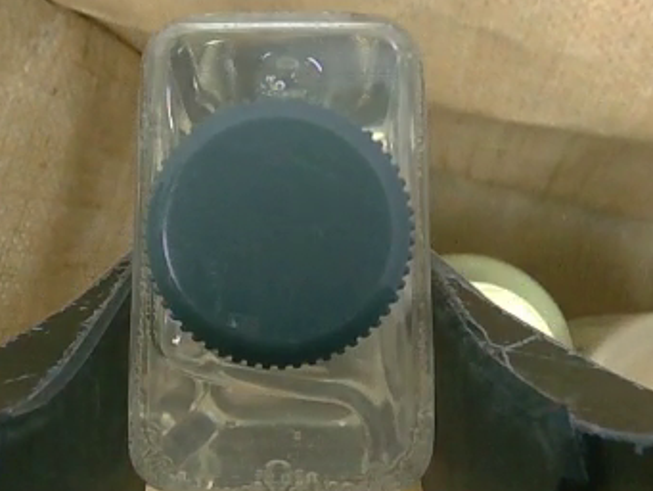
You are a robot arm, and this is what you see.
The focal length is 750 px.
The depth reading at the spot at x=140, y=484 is 4.7 inches.
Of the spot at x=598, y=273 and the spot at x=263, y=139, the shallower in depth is the spot at x=263, y=139.
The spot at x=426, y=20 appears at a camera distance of 7.3 inches.
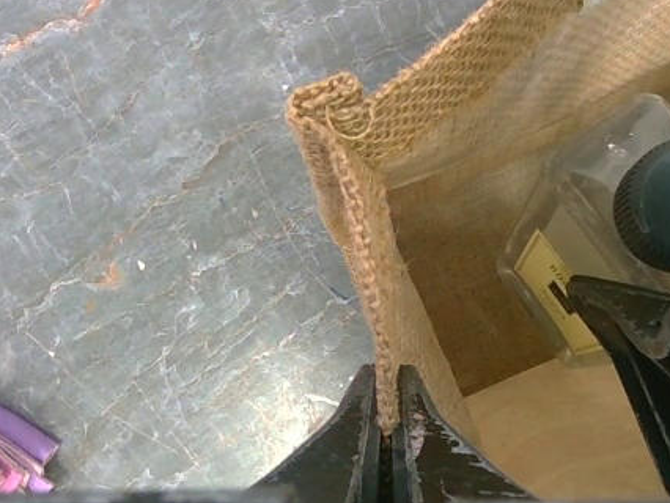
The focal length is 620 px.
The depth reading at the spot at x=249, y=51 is 14.8 inches.
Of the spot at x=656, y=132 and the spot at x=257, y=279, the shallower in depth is the spot at x=656, y=132.
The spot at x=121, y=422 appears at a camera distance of 14.2 inches.
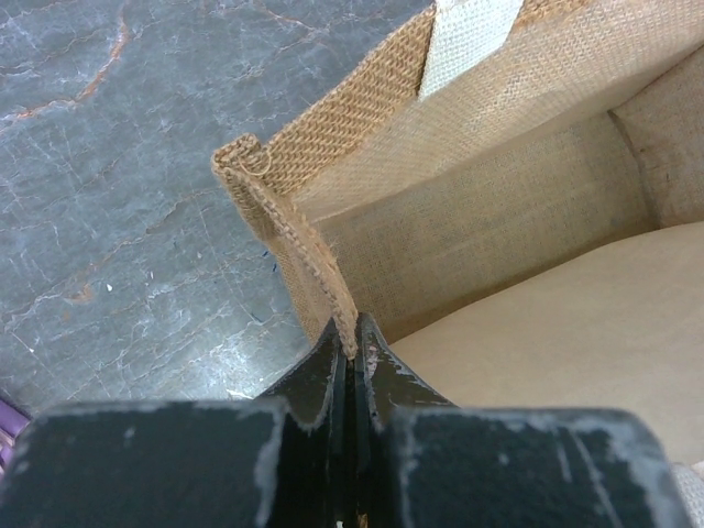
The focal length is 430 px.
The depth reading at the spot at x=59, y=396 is 12.7 inches.
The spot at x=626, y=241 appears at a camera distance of 14.0 inches.
